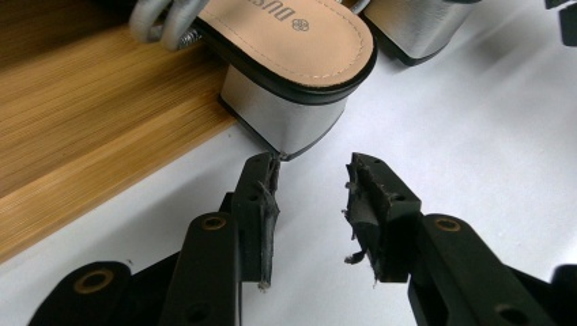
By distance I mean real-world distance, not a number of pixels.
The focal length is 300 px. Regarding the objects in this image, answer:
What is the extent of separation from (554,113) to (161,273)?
281 millimetres

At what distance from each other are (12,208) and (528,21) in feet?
1.23

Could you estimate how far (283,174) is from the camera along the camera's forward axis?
0.16 meters

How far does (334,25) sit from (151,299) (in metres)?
0.11

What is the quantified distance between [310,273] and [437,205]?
0.09 m

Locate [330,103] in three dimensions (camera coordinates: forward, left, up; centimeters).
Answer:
(11.0, -1.5, 2.2)

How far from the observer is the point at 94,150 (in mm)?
131

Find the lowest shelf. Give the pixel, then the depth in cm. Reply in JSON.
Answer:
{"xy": [82, 114], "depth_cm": 14.1}

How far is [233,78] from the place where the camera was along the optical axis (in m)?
0.13

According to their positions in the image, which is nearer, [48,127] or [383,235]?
[383,235]

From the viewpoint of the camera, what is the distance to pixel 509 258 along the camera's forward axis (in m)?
0.17

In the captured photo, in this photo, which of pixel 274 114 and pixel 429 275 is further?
pixel 274 114

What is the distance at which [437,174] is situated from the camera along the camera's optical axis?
0.18m

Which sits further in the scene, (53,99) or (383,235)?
(53,99)

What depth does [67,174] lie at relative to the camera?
0.13 metres

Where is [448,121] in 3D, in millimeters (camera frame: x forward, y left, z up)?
(193, -105, 27)

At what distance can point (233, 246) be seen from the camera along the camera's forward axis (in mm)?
65

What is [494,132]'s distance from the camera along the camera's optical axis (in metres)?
0.20
